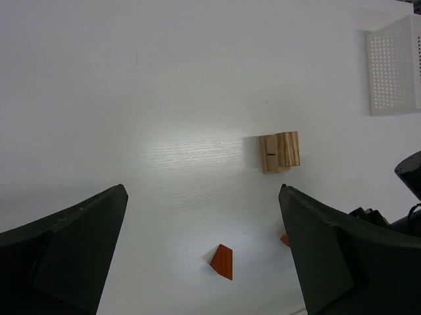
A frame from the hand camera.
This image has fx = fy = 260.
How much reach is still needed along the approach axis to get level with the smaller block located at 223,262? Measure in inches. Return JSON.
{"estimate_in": 2.6}
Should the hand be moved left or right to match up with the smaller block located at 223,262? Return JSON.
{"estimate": "right"}
